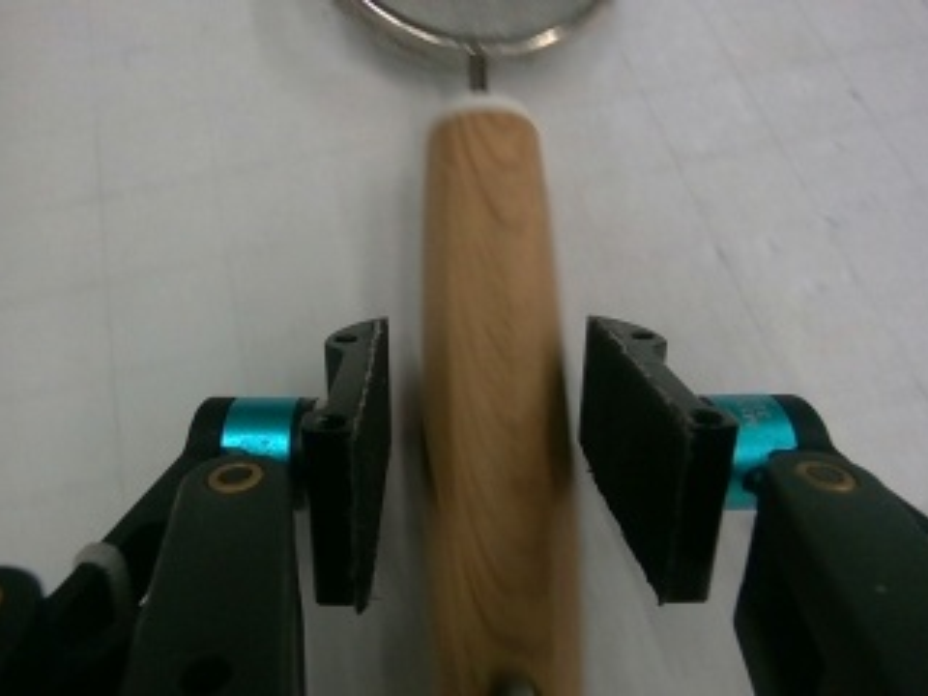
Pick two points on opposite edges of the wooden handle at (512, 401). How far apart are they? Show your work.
Actual span ≈ 2.3 cm
Edges: (423, 405), (563, 400)
Apparent span = sqrt((563 - 423)^2 + (405 - 400)^2) = 140 px
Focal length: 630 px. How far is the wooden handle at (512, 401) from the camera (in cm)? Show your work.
Distance from the camera = focal length * actual span / apparent span = 630 * 2.3 / 140 = 10.3 cm
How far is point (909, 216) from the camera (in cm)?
12.9
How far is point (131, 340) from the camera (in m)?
0.12
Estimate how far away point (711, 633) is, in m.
0.10
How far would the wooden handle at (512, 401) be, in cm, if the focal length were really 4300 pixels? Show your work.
Distance from the camera = focal length * actual span / apparent span = 4300 * 2.3 / 140 = 70.6 cm
